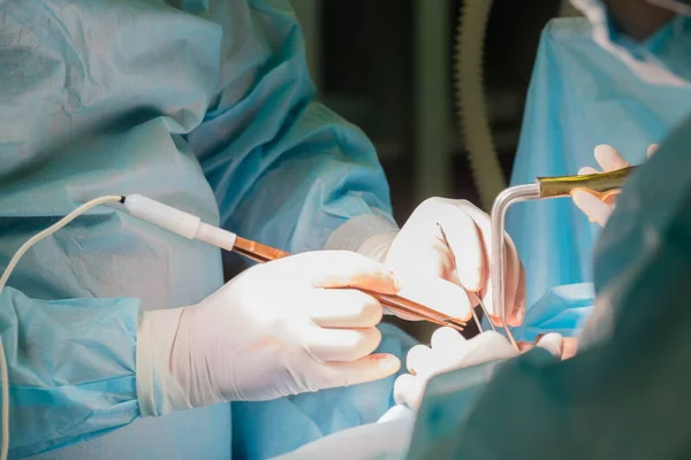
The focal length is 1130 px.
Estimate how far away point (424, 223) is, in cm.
81.9
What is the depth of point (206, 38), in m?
0.82
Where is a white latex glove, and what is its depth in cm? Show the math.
Pixel: (266, 336)
Endpoints: (137, 373), (395, 292)
Size in pixels = √((395 - 137)² + (373 - 292)²) = 270 px
Actual size ≈ 17.4 cm
Depth = focal length × actual size / size in pixels = 1130 × 17.4 / 270 = 72.8 cm
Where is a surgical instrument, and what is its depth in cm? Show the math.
Pixel: (255, 250)
Endpoints: (120, 201), (462, 329)
Size in pixels = √((462 - 120)² + (329 - 201)²) = 365 px
Actual size ≈ 24.2 cm
Depth = focal length × actual size / size in pixels = 1130 × 24.2 / 365 = 74.9 cm
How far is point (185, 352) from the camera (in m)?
0.73
